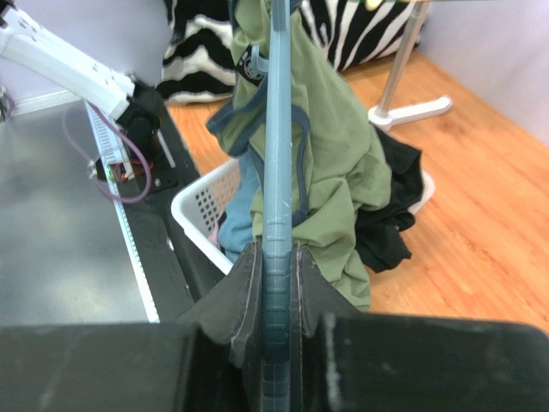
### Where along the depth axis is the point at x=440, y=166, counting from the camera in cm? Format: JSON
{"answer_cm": 76.4}

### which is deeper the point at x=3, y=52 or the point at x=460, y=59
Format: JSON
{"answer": "point at x=460, y=59"}

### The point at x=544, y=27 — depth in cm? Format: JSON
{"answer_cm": 73.7}

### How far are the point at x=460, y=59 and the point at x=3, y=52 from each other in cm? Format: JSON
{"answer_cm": 95.7}

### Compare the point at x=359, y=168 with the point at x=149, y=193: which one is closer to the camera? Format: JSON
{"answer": "point at x=359, y=168"}

